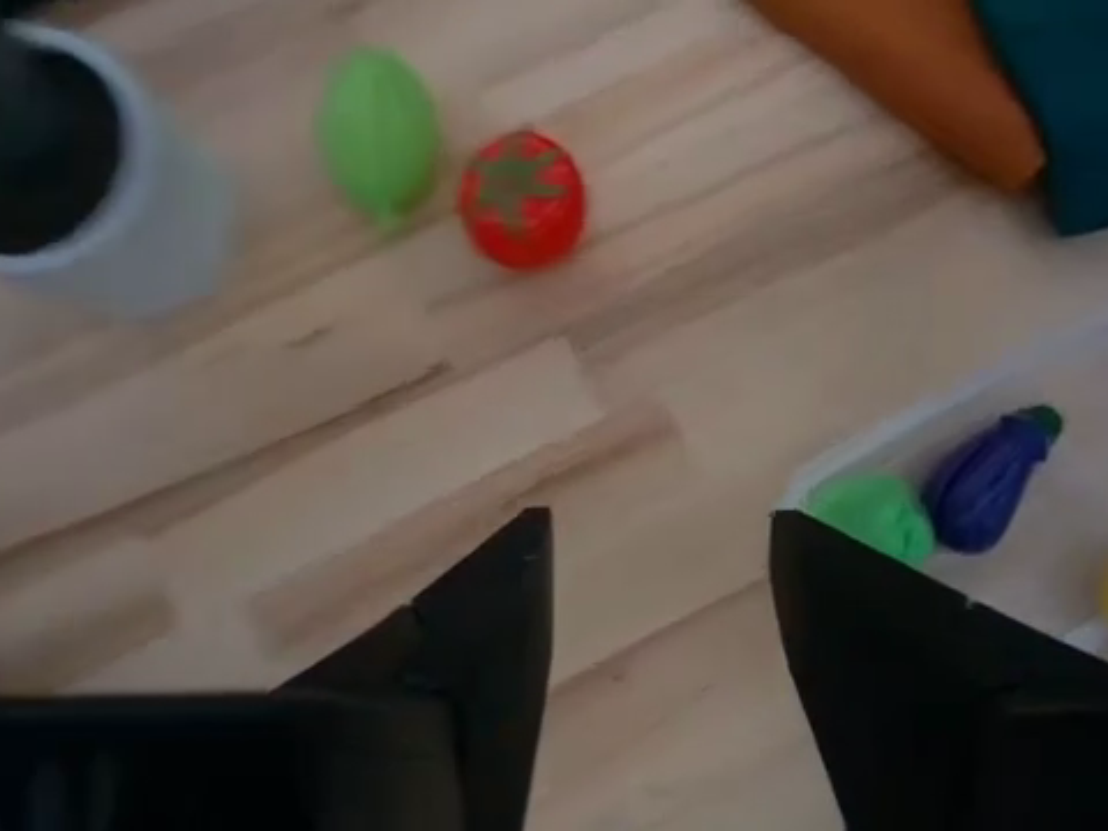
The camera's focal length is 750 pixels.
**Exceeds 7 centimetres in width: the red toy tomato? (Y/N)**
N

